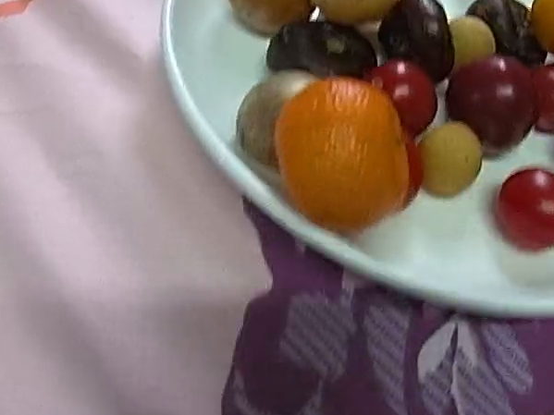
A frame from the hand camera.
A person faces the camera. To push the small red tomato located at (535,203) toward the big orange located at (339,137), which way should they slide it, their right or left? Format: JSON Answer: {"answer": "right"}
Which direction word would mislead someone about where the big orange located at (339,137) is relative to the small red tomato located at (535,203), right or left? Format: JSON Answer: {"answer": "right"}
Turn this picture through a full turn: is the white plate located at (448,253) then on the left or right of it? Format: JSON Answer: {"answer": "right"}
